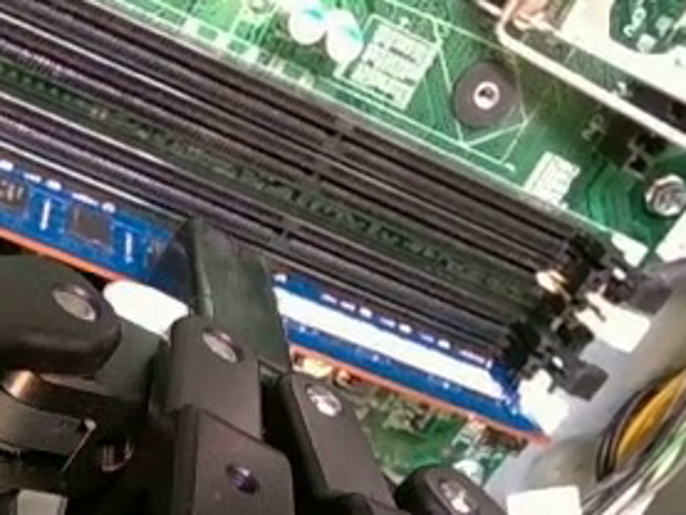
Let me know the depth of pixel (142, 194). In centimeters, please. 17
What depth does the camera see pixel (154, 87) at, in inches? 7
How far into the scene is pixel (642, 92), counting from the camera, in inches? 7
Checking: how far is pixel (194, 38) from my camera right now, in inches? 7
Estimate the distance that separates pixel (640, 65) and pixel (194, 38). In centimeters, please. 8
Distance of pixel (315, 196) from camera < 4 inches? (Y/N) N
